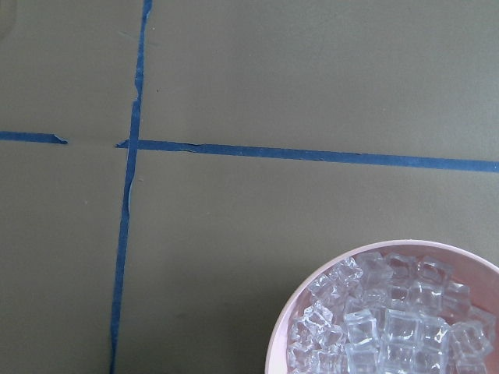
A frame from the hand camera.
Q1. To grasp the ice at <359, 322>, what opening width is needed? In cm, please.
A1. About 2.4 cm

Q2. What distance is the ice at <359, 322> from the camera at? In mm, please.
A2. About 295 mm

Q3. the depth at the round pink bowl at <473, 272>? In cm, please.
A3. About 27.0 cm

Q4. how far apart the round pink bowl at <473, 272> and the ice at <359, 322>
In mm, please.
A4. About 95 mm

